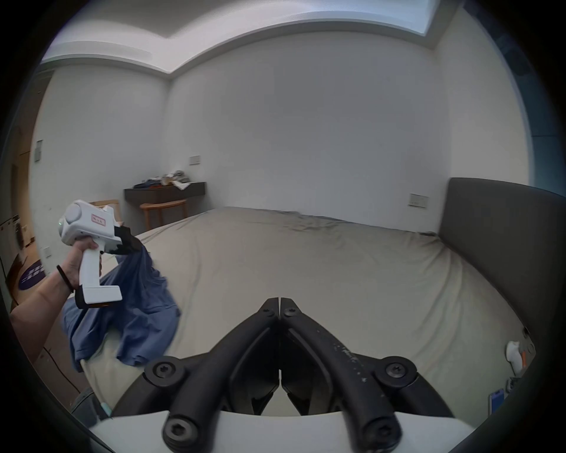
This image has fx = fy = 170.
Prompt: At what distance from the camera does the point at x=235, y=108 appear in centimeters? No need to be exact.
Response: I'd say 131 cm.

Prompt: Let me know the depth of the point at x=393, y=253. [centimeters] No need to be exact.
Response: About 73 cm.

Prompt: Tell me if the point at x=185, y=150 is farther away than the point at x=405, y=175.
Response: Yep.

Prompt: what is distance of the point at x=356, y=128 to the camera
[centimeters] No need to be exact.
Response: I'd estimate 105 cm.

Prompt: What's the camera's distance to the point at x=192, y=234 in centimeters? No need to be exact.
Response: I'd say 85 cm.

Prompt: The point at x=393, y=253 from the point at x=356, y=128, distance in centimeters? No need to be exact.
Response: Around 94 cm.

Prompt: distance camera the point at x=308, y=314
[centimeters] No need to be exact.
Response: 39 cm from the camera.

Prompt: Kindly provide the distance between the point at x=235, y=108 and the point at x=185, y=150. [centimeters] No need to be exact.
Response: The distance is about 80 cm.

